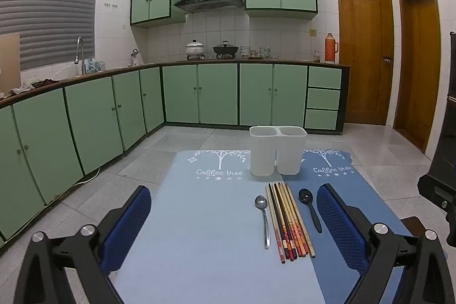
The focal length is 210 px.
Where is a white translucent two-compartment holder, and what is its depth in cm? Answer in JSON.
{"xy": [281, 144], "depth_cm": 52.7}
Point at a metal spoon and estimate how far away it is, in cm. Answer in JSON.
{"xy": [260, 202], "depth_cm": 44.1}
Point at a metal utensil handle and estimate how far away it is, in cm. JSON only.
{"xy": [266, 226], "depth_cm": 37.8}
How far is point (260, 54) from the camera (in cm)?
215.5
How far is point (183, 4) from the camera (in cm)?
206.7
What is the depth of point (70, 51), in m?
1.433
